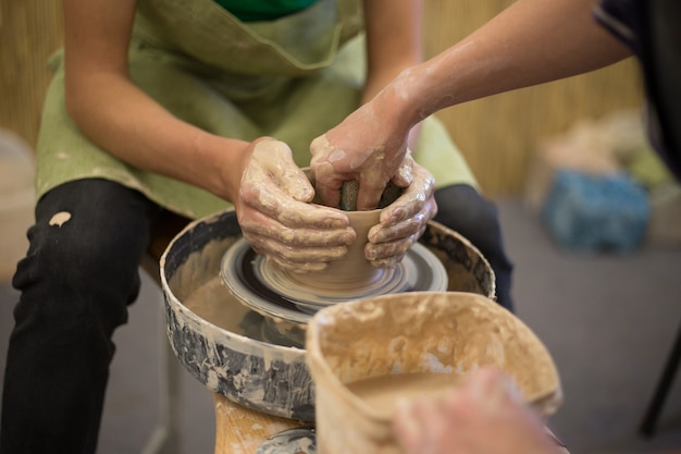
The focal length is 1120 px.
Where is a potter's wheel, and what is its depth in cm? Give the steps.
Pixel: (313, 291)
Edges: (226, 284), (446, 278)
Apparent size = √((446 − 226)² + (284 − 278)²) = 220 px
Real size ≈ 25.5 cm
Depth = focal length × real size ÷ apparent size = 1120 × 25.5 ÷ 220 = 129.8 cm
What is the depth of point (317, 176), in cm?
126.2
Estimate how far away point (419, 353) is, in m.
1.087
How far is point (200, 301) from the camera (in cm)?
133.4
